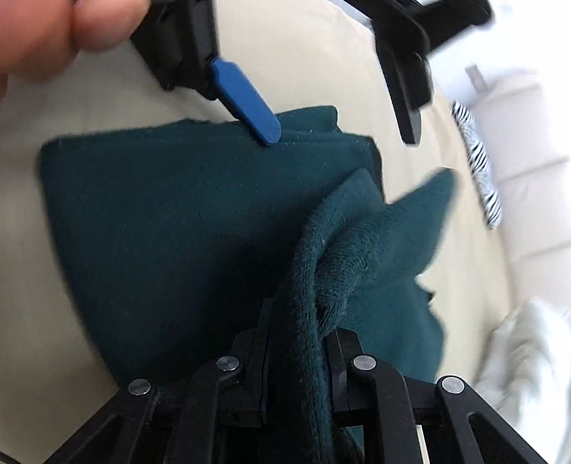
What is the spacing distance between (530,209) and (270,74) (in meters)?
1.680

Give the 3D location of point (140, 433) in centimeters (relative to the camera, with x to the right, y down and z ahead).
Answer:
(-3.5, 4.7, 5.0)

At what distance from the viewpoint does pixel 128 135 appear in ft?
0.347

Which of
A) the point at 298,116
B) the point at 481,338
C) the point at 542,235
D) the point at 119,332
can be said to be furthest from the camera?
the point at 542,235

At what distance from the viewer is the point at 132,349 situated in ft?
0.299

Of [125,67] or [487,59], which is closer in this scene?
[125,67]

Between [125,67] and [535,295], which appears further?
[535,295]

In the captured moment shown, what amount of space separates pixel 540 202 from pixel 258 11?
1705 mm

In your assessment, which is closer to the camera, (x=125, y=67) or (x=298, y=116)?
(x=125, y=67)

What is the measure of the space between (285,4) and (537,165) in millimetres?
1662

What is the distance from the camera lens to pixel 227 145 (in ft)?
0.453

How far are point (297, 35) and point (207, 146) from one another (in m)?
0.177

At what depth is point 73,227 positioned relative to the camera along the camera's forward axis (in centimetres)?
8.6

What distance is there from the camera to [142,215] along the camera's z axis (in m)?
0.106

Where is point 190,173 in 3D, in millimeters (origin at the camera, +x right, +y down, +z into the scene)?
(-42, -26, 123)

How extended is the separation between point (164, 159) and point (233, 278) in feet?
0.200

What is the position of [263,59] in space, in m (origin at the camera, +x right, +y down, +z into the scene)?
(-0.017, -0.124, 0.182)

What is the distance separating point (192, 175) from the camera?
0.123m

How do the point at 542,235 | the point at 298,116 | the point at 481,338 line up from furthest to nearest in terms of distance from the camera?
the point at 542,235
the point at 481,338
the point at 298,116

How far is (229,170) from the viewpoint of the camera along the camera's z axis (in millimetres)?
136

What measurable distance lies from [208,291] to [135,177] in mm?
56

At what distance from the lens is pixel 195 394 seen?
0.065 meters

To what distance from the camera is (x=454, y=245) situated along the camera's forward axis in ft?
1.507
